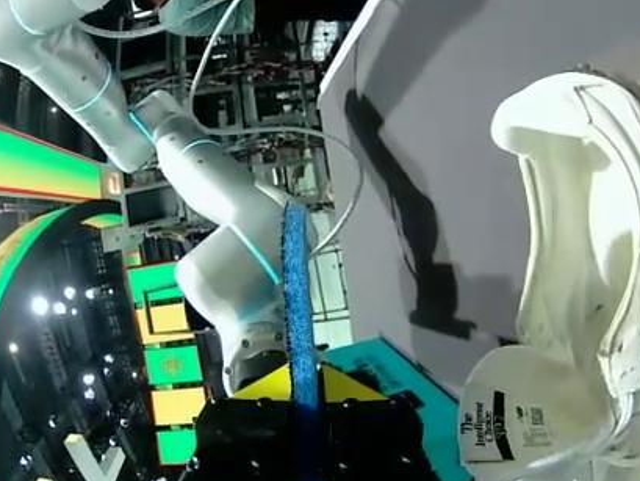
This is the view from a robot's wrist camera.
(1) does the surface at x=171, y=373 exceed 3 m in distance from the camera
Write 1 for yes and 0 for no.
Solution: 1
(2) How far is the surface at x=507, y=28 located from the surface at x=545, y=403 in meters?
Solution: roughly 0.29 m
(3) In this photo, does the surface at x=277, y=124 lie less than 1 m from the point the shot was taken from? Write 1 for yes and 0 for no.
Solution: 0
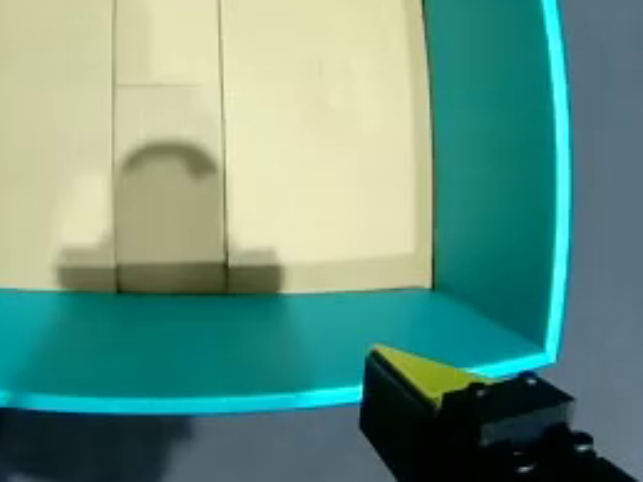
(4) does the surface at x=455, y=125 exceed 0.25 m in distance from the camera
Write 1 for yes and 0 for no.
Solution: 1
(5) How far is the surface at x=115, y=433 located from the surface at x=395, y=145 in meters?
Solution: roughly 0.28 m
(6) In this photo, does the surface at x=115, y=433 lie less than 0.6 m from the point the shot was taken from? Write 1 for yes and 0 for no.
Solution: 1
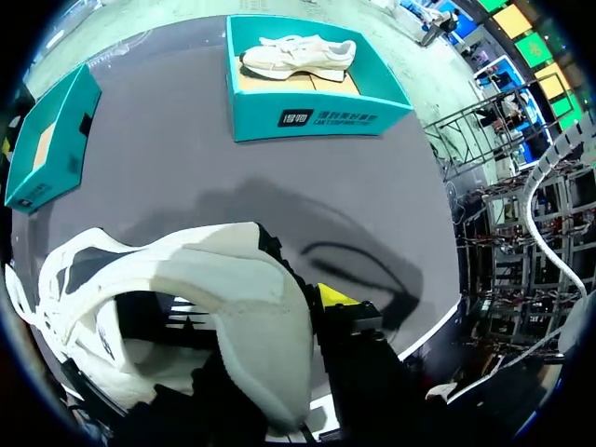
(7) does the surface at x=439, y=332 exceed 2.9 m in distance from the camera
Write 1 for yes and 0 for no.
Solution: 0
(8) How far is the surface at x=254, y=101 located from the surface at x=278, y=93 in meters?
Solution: roughly 0.04 m
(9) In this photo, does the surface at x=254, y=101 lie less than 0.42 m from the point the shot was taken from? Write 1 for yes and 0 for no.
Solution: 1
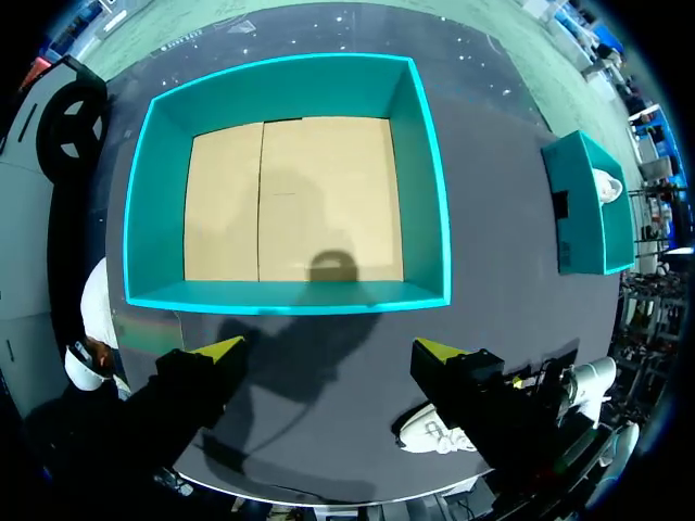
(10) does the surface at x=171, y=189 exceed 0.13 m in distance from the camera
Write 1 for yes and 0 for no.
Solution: 1
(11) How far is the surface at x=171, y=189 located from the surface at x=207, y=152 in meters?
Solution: roughly 0.09 m
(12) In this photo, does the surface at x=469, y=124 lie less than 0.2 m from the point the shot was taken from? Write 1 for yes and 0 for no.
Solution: 0
